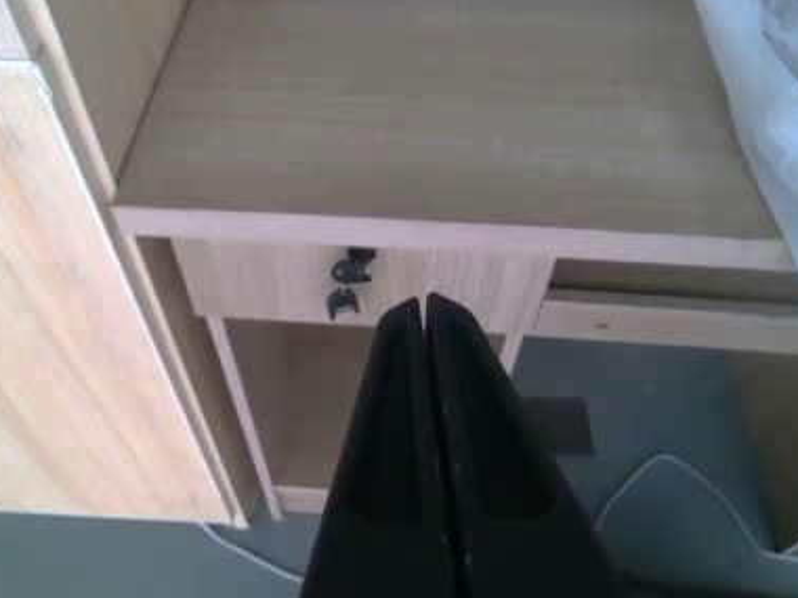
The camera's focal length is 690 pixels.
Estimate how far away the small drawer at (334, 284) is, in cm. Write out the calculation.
Real size ~ 27.3 cm
Edges: (186, 277), (542, 295)
Size in pixels = sqrt((542 - 186)**2 + (295 - 277)**2) = 356 px
Distance = focal length * real size / size in pixels = 690 * 27.3 / 356 = 52.9 cm
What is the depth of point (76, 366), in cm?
62.1
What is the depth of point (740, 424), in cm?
112.2
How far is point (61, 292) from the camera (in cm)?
53.2
